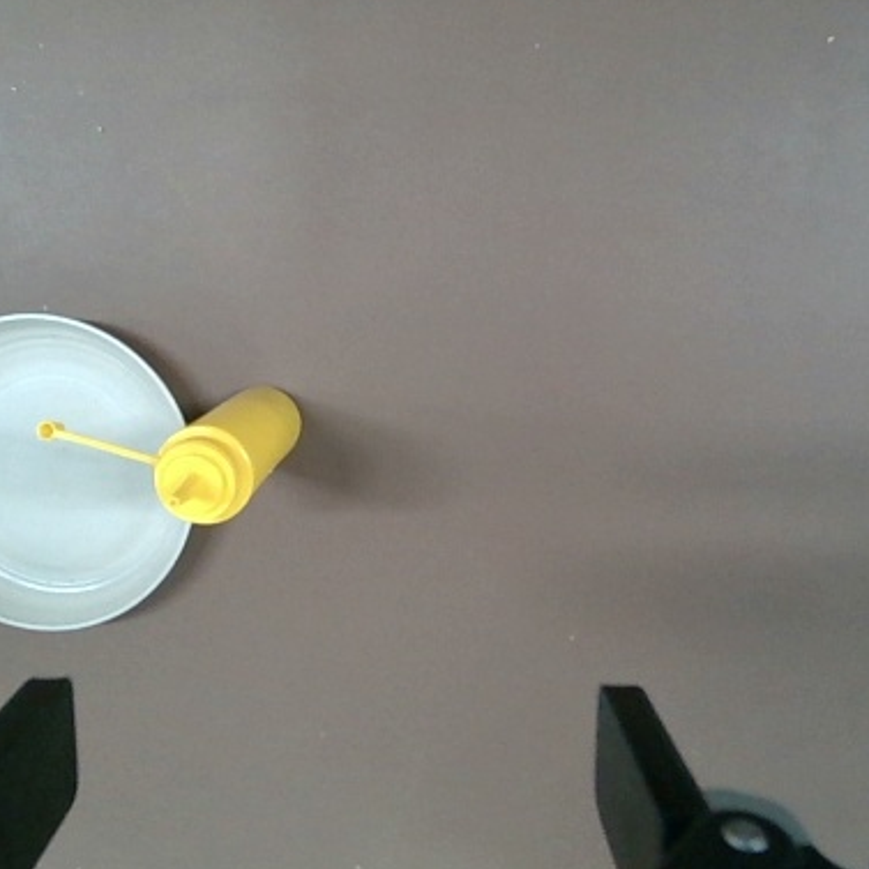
> Guess how far the yellow bottle is from the lens. Measure in mm. Just the number.
406
> Which direction, left or right, aligns the end effector with the yellow bottle?
left
